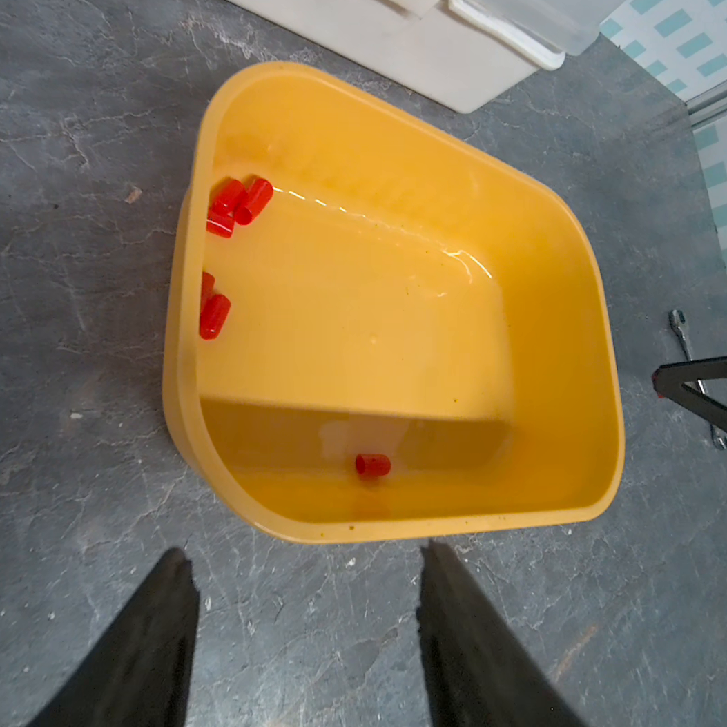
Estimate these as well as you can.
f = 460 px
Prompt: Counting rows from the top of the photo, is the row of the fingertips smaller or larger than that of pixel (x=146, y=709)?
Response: Smaller.

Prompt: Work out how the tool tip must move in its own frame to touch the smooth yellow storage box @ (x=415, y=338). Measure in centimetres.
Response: 6.7 cm to the right, 4.4 cm down, 16.9 cm forward.

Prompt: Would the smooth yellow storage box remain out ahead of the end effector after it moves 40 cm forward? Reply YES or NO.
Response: NO.

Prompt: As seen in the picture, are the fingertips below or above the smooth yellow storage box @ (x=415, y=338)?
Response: Below.

